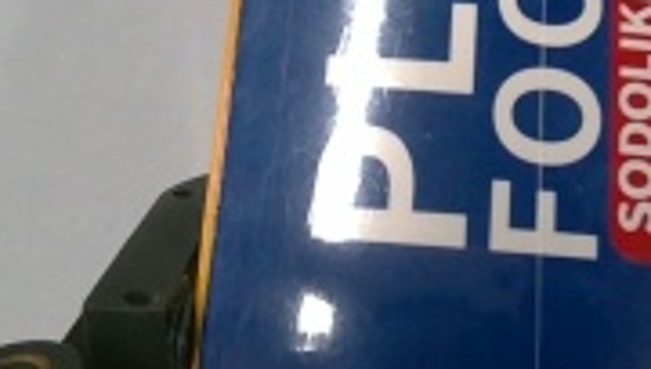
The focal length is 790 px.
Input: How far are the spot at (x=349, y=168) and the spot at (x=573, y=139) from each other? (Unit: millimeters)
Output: 22 millimeters
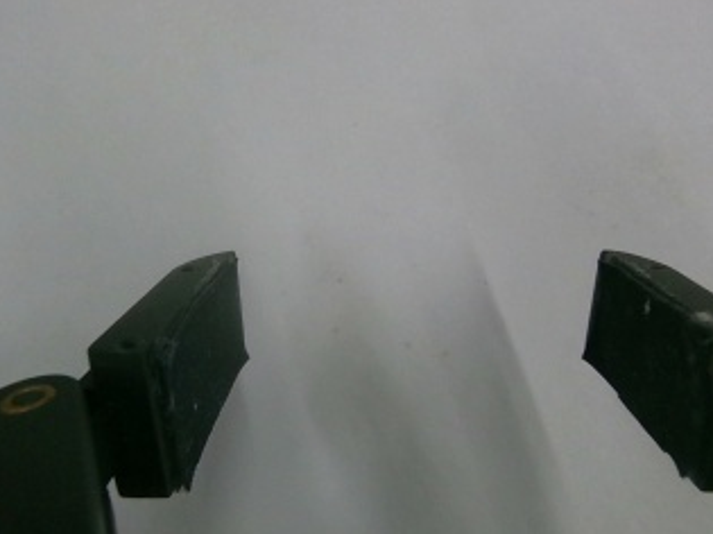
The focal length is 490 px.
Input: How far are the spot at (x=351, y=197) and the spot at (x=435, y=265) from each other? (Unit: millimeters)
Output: 30 millimeters
